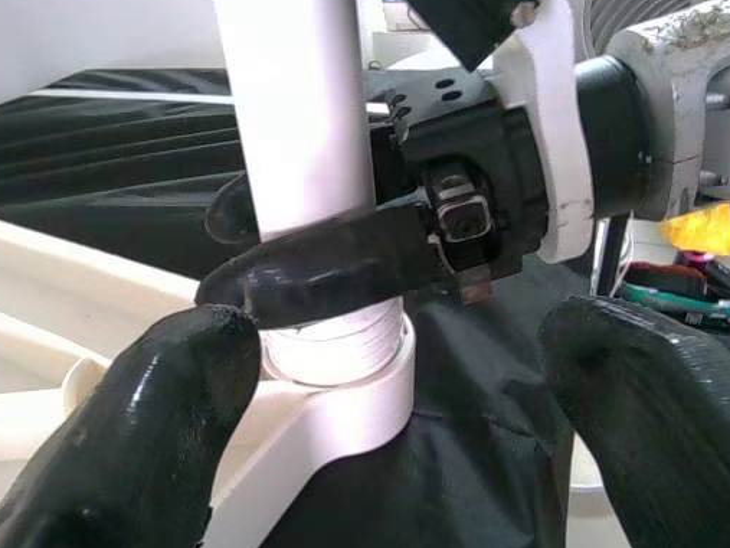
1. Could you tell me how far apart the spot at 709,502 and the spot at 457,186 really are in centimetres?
10.3 cm
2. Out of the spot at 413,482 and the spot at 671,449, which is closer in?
the spot at 671,449
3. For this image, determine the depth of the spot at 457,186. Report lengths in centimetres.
15.4 cm
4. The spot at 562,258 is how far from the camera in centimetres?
17.2 cm
